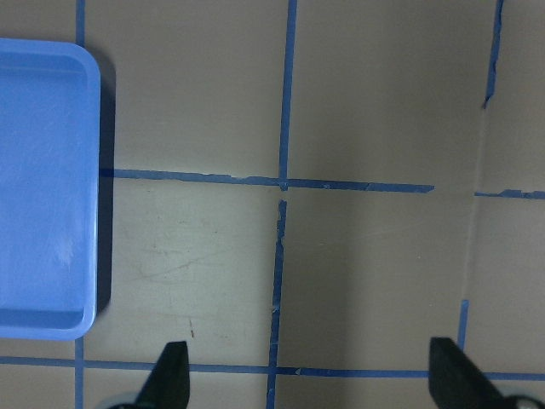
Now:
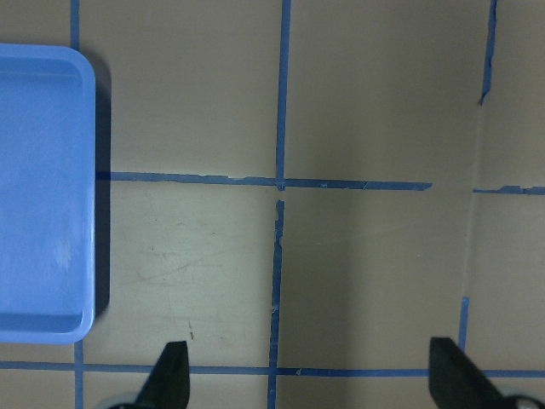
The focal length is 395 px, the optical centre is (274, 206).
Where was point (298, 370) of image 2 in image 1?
[297, 369]
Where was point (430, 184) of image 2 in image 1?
[432, 187]
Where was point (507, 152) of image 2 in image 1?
[509, 156]
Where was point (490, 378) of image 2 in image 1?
[490, 379]
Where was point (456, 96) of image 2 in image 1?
[460, 100]
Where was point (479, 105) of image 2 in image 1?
[483, 109]
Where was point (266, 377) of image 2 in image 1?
[265, 376]
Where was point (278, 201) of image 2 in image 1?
[281, 201]
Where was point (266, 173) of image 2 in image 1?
[269, 173]
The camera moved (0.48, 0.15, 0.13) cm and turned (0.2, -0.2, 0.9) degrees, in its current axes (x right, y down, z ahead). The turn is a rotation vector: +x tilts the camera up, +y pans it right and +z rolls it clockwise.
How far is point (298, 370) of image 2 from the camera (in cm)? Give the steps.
Same point in image 1: (297, 369)
Lens distortion: small
Without the rotation = (297, 369) rotated by (-0.2, 0.2, -0.9) degrees = (301, 370)
Disparity in x = 301 - 298 = 3 px, too small to triangulate
Depth by eye ≈ 49.8 cm
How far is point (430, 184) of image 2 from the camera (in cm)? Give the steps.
Same point in image 1: (432, 187)
Lens distortion: small
Without the rotation = (432, 187) rotated by (-0.2, 0.2, -0.9) degrees = (433, 186)
Disparity in x = 433 - 430 = 3 px, too small to triangulate
Depth by eye ≈ 48.0 cm
